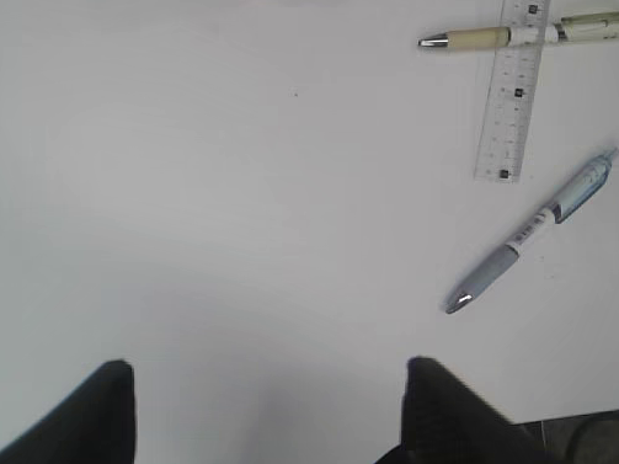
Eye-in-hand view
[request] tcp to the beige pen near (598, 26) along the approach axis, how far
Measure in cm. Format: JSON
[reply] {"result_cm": 30.0}
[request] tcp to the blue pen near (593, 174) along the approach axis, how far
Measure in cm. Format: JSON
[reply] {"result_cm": 26.6}
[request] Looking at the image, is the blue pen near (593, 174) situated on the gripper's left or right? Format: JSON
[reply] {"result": "right"}
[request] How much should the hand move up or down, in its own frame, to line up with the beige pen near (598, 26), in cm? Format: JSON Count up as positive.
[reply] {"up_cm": 6.3}
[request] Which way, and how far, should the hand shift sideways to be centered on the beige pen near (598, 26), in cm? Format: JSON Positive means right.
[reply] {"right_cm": 20.4}
